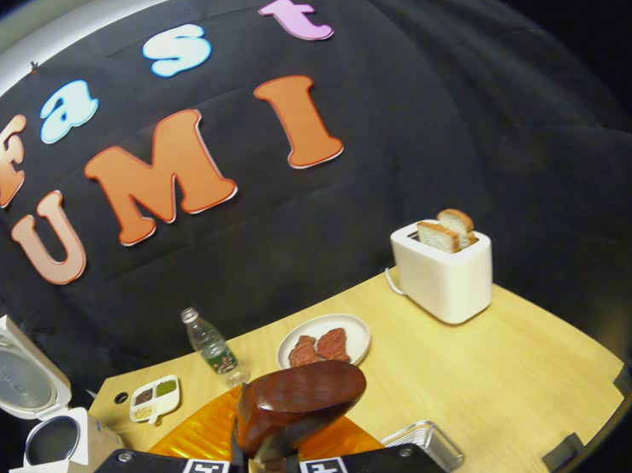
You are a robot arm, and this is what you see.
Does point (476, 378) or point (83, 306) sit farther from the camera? point (83, 306)
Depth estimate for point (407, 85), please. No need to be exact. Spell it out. twenty-nine inches
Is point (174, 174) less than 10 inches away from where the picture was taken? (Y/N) N
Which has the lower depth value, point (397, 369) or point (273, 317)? point (397, 369)
